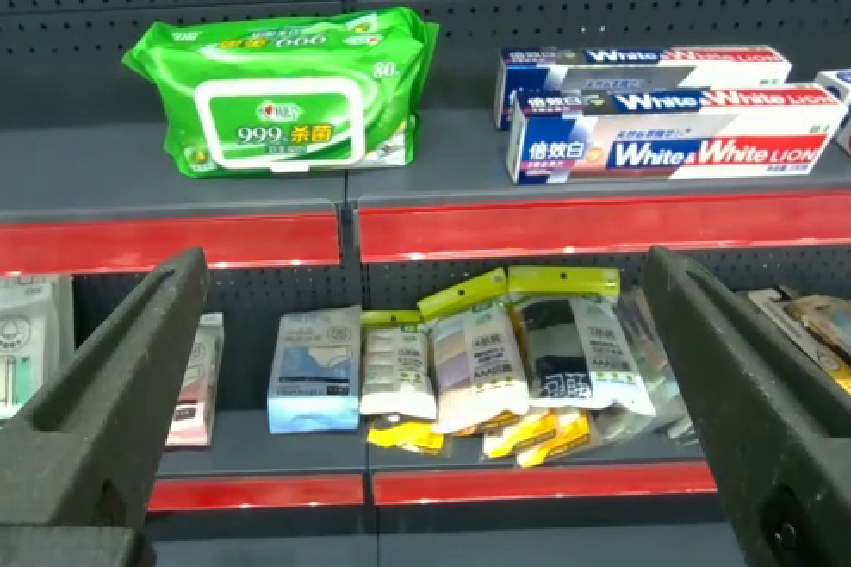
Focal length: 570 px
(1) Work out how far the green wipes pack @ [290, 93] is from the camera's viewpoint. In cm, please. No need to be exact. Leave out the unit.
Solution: 39
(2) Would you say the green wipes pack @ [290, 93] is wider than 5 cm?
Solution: Yes
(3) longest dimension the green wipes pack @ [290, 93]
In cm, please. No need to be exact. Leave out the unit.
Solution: 18
